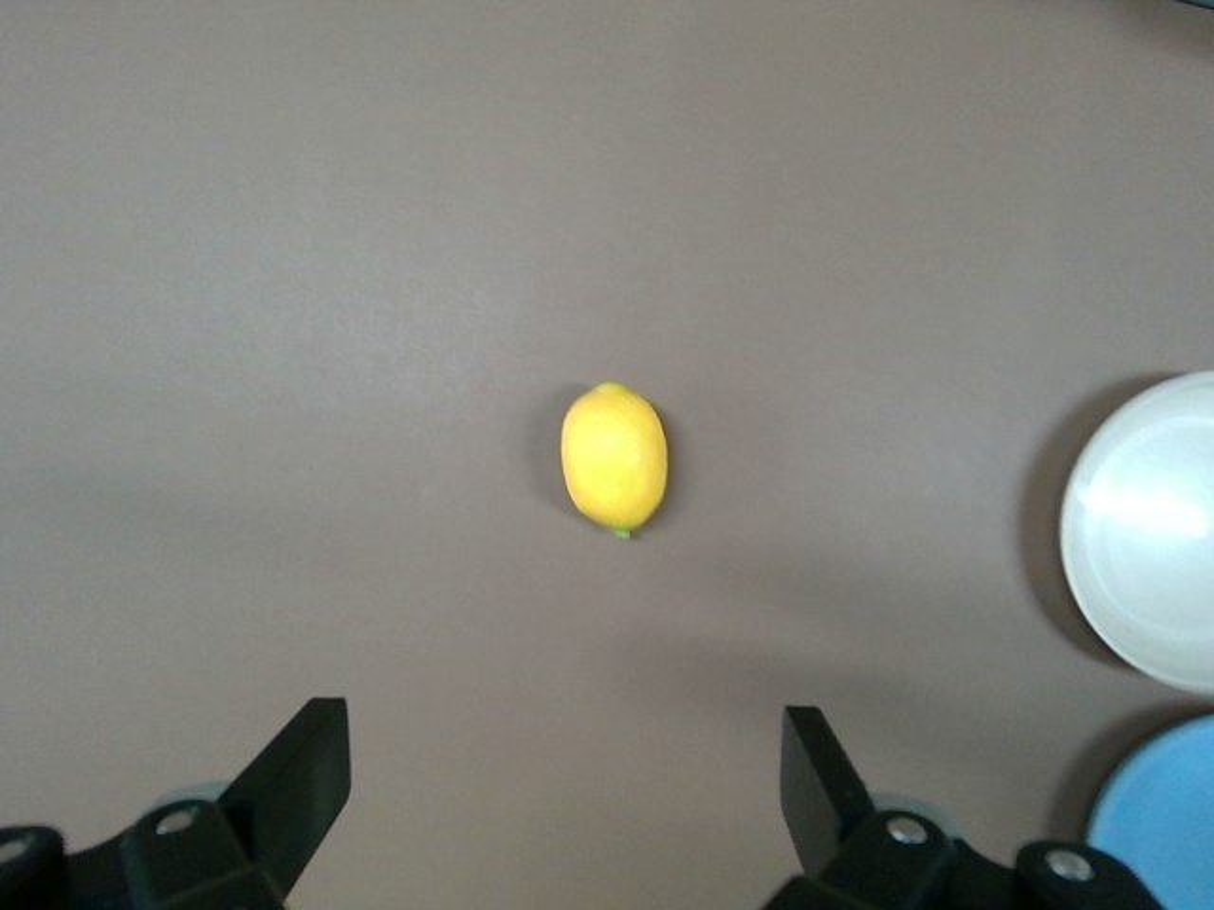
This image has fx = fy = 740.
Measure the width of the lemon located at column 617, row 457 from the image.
6.3 centimetres
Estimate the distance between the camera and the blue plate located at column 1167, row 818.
47.4 centimetres
